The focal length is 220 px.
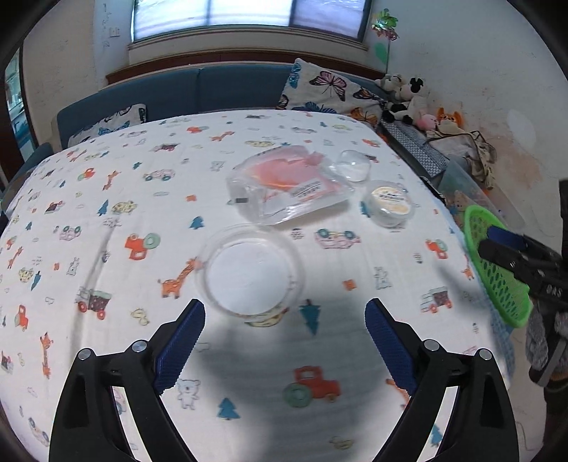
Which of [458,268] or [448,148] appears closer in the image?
[458,268]

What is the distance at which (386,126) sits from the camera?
3.532ft

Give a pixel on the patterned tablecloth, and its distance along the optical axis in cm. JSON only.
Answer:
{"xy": [106, 220], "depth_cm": 21.5}

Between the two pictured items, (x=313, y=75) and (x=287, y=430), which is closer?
(x=287, y=430)

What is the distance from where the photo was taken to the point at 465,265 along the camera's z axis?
0.772ft

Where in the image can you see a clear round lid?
[251, 270]

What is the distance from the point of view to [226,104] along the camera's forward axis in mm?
983

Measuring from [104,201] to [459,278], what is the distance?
0.51 metres

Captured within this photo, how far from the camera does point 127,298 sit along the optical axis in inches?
6.42

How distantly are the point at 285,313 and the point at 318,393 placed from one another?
7.5cm

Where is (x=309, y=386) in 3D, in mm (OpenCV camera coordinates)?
(20, 112, 142)

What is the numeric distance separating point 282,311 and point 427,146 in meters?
1.13

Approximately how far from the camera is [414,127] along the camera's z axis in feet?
3.12

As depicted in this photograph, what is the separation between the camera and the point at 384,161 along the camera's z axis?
373 millimetres

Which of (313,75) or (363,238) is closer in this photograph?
(363,238)

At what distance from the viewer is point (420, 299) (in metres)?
0.20

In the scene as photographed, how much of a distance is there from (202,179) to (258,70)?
1.03m

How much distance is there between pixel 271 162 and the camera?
222 mm

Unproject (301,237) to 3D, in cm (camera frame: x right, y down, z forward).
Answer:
(1.9, -0.5, 23.1)
